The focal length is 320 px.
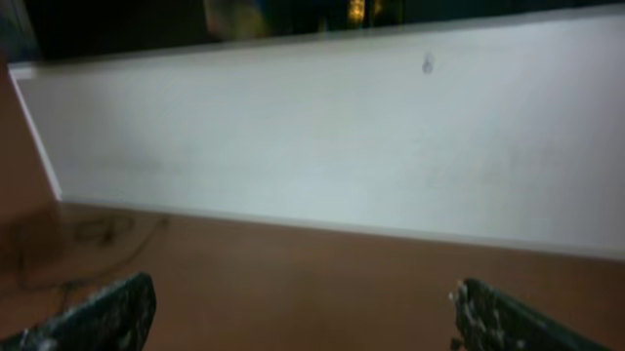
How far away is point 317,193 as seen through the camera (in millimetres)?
693

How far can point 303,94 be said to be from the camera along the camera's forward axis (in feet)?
2.078

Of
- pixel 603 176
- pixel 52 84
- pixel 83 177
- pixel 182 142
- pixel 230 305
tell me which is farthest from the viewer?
pixel 83 177

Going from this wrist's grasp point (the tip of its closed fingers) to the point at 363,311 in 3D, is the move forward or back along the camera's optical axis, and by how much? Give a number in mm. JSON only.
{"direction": "forward", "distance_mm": 361}

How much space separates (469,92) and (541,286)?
330 mm

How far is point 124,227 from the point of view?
0.760 m

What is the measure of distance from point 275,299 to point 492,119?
47.3 cm

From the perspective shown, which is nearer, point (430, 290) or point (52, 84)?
point (430, 290)

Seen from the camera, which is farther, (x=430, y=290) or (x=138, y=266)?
(x=138, y=266)

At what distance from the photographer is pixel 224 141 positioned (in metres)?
0.726

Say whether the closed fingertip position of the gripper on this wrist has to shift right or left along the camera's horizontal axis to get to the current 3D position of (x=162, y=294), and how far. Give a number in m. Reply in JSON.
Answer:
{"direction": "left", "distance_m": 0.241}

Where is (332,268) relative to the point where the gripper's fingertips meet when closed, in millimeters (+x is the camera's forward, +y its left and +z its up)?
(463, -40, -131)

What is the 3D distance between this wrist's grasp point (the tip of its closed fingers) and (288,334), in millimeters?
376

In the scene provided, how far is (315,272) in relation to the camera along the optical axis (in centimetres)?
55.1

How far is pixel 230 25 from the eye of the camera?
0.714 meters

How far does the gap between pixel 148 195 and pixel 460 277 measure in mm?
767

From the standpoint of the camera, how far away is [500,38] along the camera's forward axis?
50.1 centimetres

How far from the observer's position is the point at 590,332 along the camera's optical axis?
39.9 cm

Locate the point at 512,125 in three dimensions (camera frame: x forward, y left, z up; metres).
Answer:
(0.539, -0.347, 0.084)

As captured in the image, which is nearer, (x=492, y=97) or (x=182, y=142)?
(x=492, y=97)

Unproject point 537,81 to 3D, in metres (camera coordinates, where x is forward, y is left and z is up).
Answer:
(0.506, -0.367, 0.150)

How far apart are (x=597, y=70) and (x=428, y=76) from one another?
24.2cm

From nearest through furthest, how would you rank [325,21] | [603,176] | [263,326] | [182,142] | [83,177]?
[263,326] < [603,176] < [325,21] < [182,142] < [83,177]

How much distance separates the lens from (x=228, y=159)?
0.737 m

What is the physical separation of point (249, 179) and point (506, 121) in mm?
526

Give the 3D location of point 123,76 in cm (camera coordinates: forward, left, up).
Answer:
(75.2, 44.5, 23.5)

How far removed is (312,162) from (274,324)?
0.335 meters
